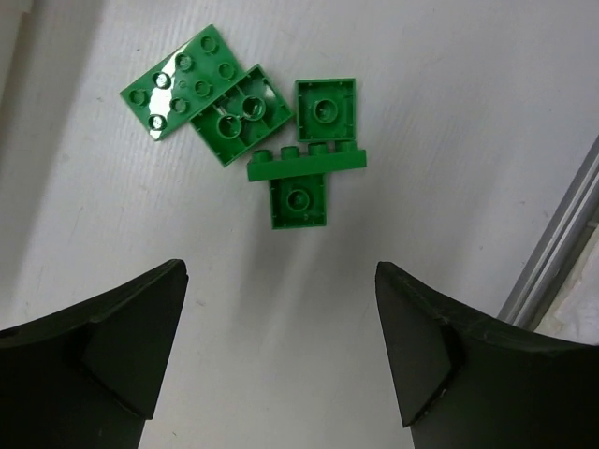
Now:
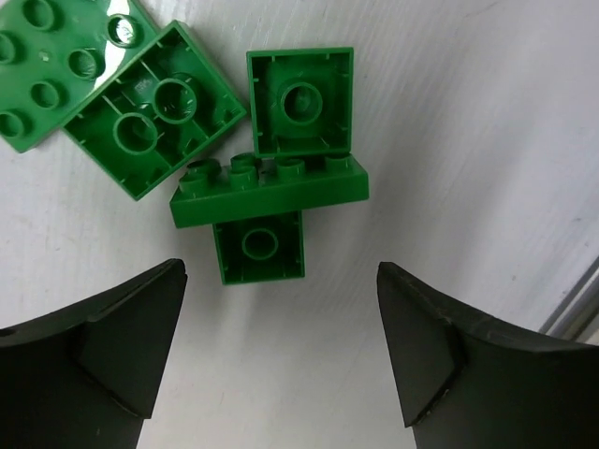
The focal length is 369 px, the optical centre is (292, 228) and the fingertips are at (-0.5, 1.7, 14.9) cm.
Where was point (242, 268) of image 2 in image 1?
[285, 218]
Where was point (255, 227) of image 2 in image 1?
[295, 188]
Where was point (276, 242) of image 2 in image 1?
[308, 199]
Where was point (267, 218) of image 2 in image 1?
[303, 181]
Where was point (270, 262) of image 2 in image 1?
[304, 213]
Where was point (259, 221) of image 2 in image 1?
[298, 184]
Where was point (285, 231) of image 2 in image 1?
[314, 192]
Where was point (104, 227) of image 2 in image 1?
[194, 194]
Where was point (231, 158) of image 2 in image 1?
[281, 148]
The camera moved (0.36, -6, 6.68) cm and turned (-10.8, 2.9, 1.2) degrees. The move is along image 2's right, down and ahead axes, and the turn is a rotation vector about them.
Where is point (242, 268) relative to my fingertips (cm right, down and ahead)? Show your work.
Same point in image 1: (285, 218)
Lens distortion: small
With the camera's turn undone = (285, 218) rotated by (10.8, -2.9, -1.2) degrees = (265, 147)
Shift in y = 147 − 268 = -121 px
Pixels from centre = 147 − 228 = -81 px
Depth = (focal length × move down − pixels from centre × move ahead) ÷ shift = (369 × (-6) − (-81) × 6.68) ÷ (-121) = (-2214 − (-541.08)) ÷ (-121) = -1672.92 ÷ (-121) = 13.8 cm
Right of the camera = (x − centre x) × depth ÷ focal length = (242 − 292) × 13.8 ÷ 369 = -1.9 cm
Down from the camera = (y − centre y) × depth ÷ focal length = (268 − 228) × 13.8 ÷ 369 = 1.5 cm
From the fingertips = (right, down, depth) − fingertips = (-1.9, 1.5, 13.8) − (-0.5, 1.7, 14.9) = (-1.4, -0.2, -1.1) cm
Would closing now pinch that exact spot? yes
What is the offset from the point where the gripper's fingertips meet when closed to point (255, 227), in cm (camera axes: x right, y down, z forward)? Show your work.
Same point in image 1: (295, 188)
Lens distortion: small
With the camera's turn undone = (295, 188) rotated by (10.8, -2.9, -1.2) degrees = (274, 115)
Shift in y = 115 − 227 = -112 px
Pixels from centre = 115 − 228 = -113 px
Depth = (focal length × move down − pixels from centre × move ahead) ÷ shift = (369 × (-6) − (-113) × 6.68) ÷ (-112) = (-2214 − (-754.84)) ÷ (-112) = -1459.16 ÷ (-112) = 13.0 cm
Right of the camera = (x − centre x) × depth ÷ focal length = (255 − 292) × 13.0 ÷ 369 = -1.3 cm
Down from the camera = (y − centre y) × depth ÷ focal length = (227 − 228) × 13.0 ÷ 369 = 0.0 cm
From the fingertips = (right, down, depth) − fingertips = (-1.3, 0.0, 13.0) − (-0.5, 1.7, 14.9) = (-0.8, -1.7, -1.9) cm
Would closing now pinch that exact spot? no
